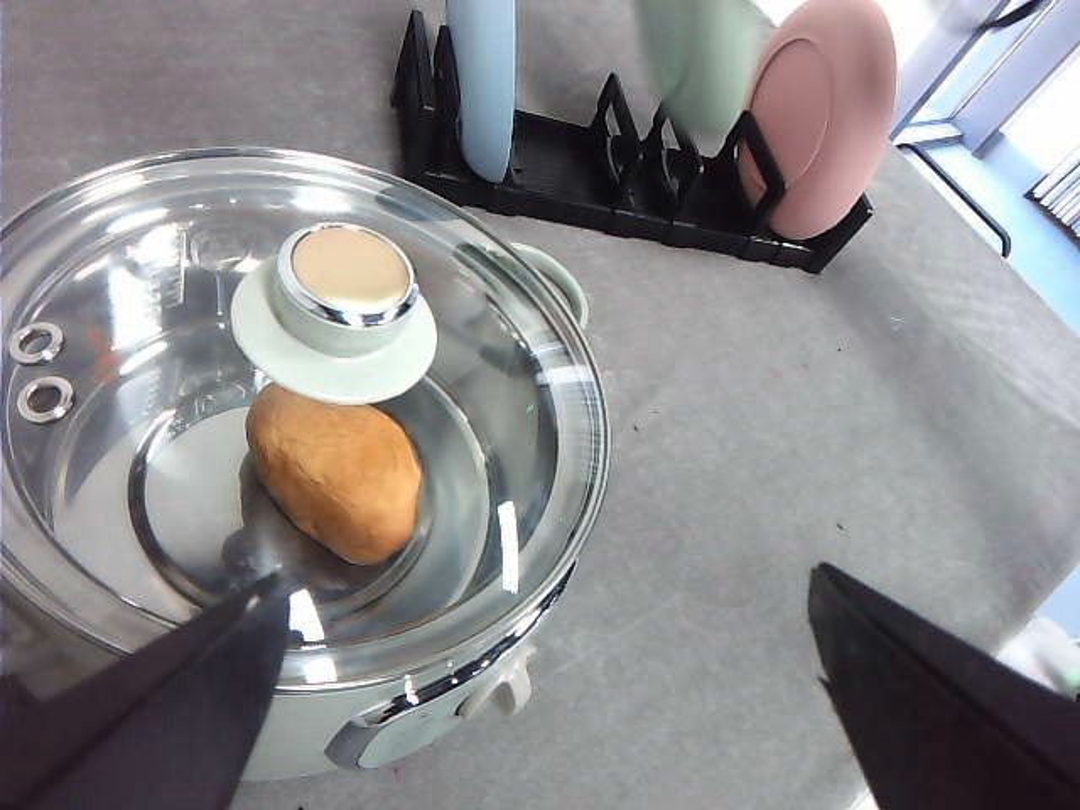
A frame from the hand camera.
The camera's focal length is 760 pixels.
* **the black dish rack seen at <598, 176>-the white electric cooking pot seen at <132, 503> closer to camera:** The white electric cooking pot.
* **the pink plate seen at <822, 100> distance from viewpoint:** 613 mm.
